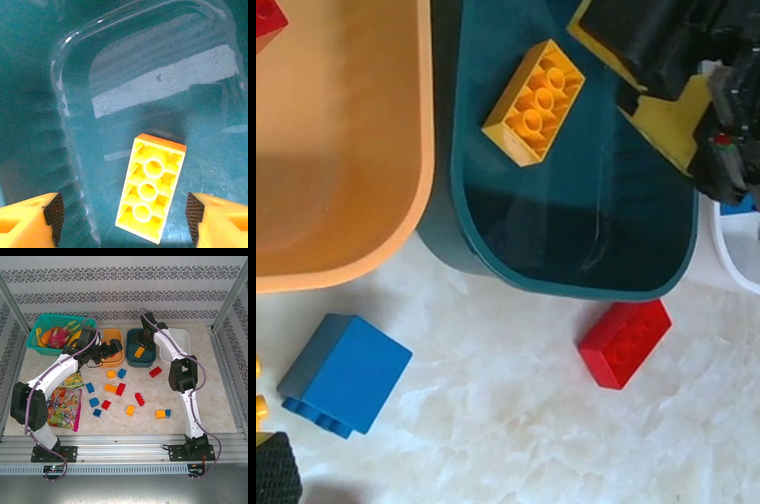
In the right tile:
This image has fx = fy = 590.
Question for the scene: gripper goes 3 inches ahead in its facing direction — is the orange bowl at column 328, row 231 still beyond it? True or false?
True.
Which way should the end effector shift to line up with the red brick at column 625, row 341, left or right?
Right.
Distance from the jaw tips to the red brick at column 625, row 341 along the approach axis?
9.1 inches.
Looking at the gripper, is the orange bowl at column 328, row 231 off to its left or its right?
Left.
